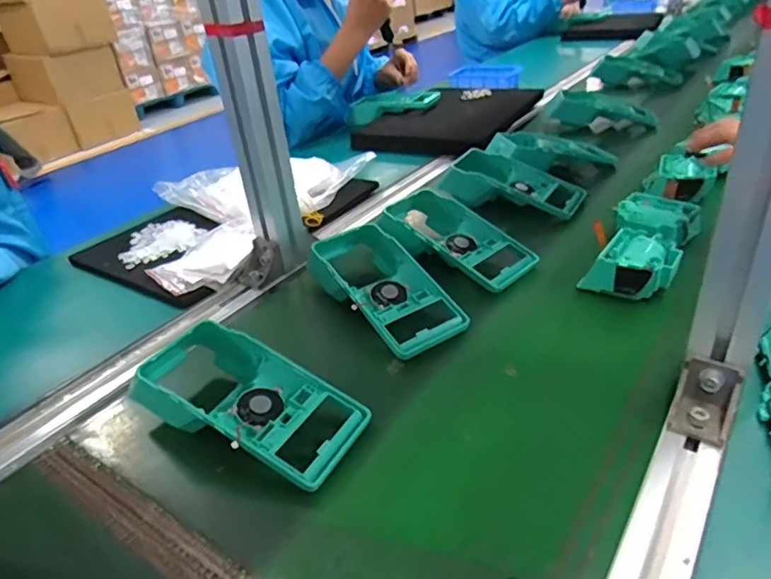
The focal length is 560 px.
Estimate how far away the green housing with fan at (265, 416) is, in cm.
43.6
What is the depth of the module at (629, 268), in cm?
54.1
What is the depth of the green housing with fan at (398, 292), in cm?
55.4
